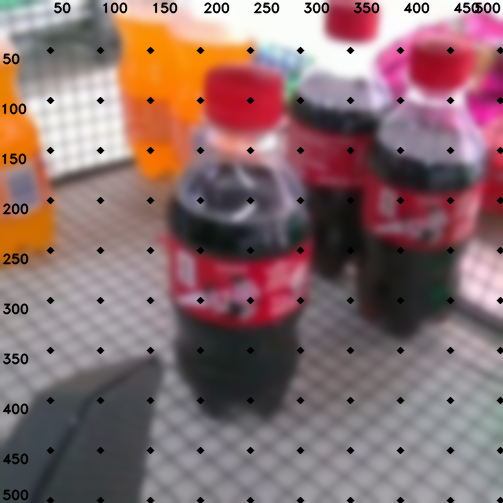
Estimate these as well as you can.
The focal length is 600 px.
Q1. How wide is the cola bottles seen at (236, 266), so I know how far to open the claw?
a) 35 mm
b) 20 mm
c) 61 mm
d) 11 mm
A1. c

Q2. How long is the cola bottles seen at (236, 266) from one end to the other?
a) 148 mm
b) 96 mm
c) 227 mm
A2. a

